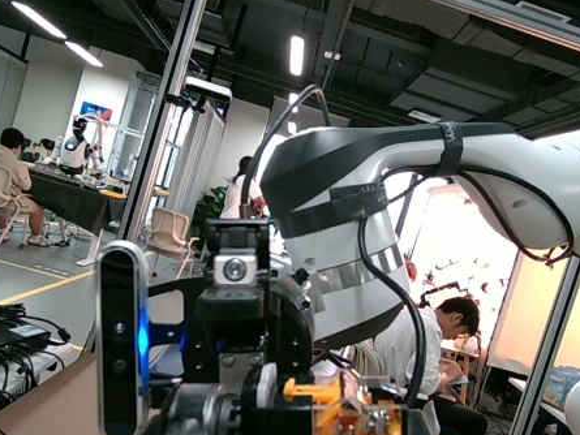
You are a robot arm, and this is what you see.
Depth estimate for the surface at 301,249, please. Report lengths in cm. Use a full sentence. The camera sees the surface at 301,249 at a depth of 47.0cm.
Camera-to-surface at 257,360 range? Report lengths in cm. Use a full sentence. In this image, the depth of the surface at 257,360 is roughly 24.5cm.
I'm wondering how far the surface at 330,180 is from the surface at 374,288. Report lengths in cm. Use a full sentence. The straight-line distance between the surface at 374,288 and the surface at 330,180 is 10.8cm.
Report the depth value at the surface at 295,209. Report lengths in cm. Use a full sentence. The estimated depth of the surface at 295,209 from the camera is 47.3cm.
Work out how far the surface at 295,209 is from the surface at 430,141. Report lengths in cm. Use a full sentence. A string stretched from the surface at 295,209 to the surface at 430,141 would measure 15.5cm.
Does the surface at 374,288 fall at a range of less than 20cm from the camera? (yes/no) No.
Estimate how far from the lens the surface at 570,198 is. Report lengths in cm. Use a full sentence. Looking through the camera, the surface at 570,198 is about 51.8cm away.
